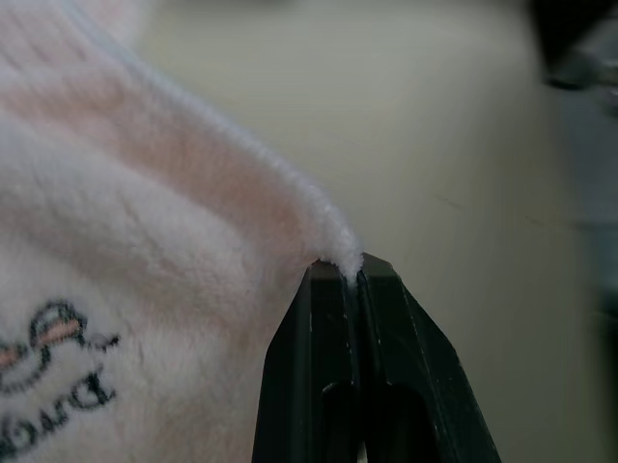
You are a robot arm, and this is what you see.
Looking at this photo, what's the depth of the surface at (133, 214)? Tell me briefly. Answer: The surface at (133, 214) sits about 0.09 m away.
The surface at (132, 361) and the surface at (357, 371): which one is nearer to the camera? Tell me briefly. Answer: Pretty sure it's the surface at (357, 371).
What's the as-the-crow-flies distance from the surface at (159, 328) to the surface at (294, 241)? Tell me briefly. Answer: Around 0.04 m.
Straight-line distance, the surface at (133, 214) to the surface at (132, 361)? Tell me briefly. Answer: I'd say 0.04 m.
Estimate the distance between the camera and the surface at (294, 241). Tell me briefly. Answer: That's 0.09 m.
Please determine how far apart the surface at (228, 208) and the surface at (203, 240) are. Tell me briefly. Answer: They're about 0.01 m apart.
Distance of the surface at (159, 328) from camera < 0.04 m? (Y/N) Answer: N
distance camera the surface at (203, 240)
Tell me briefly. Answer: Roughly 0.10 m.
